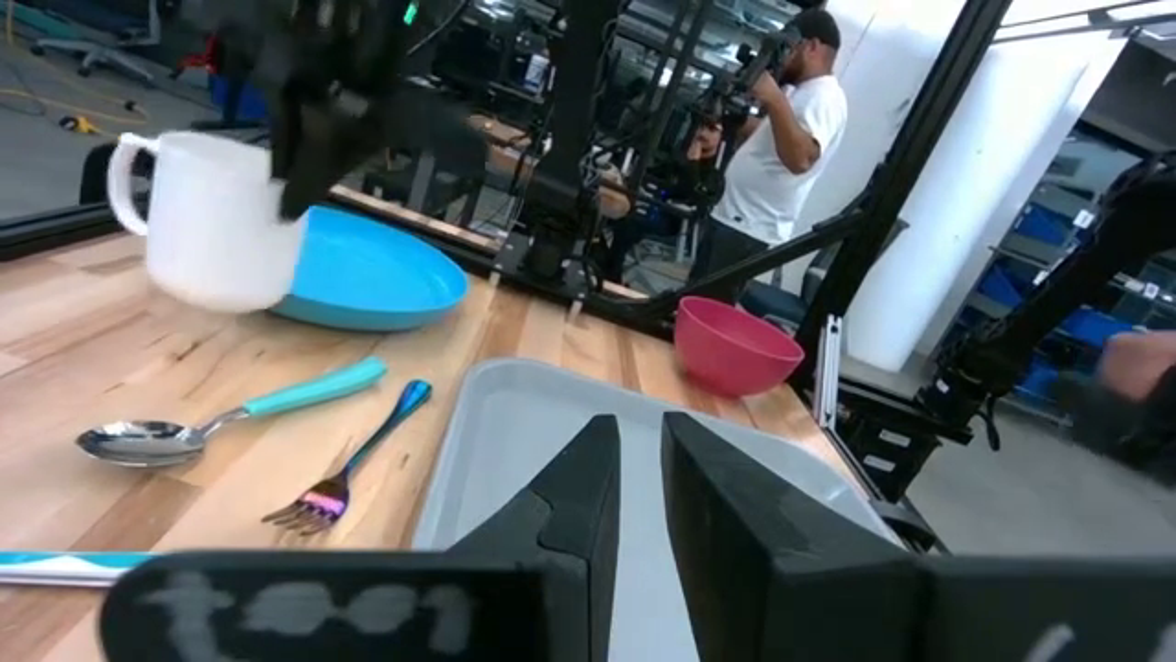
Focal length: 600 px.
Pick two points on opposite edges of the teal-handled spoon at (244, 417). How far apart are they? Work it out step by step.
Actual size: about 17.3 cm
Opposite edges: (95, 456), (372, 385)
Size in the image = sqrt((372 - 95)^2 + (456 - 385)^2) = 286 px
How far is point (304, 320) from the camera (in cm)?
47.3
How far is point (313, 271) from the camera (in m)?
0.579
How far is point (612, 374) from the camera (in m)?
0.617
